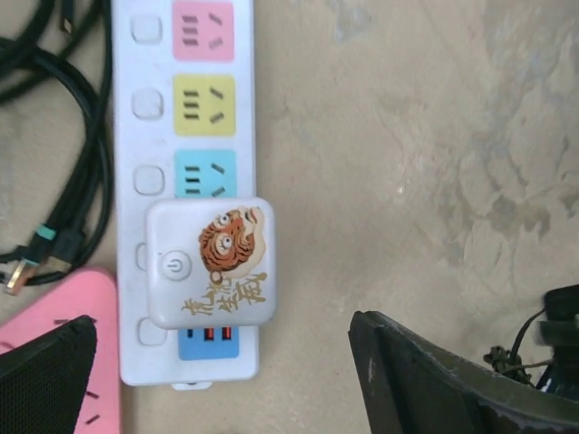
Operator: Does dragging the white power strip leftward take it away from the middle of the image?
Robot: yes
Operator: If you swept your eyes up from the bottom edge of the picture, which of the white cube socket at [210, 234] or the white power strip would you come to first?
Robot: the white cube socket
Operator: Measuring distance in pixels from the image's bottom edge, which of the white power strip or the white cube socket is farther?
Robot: the white power strip
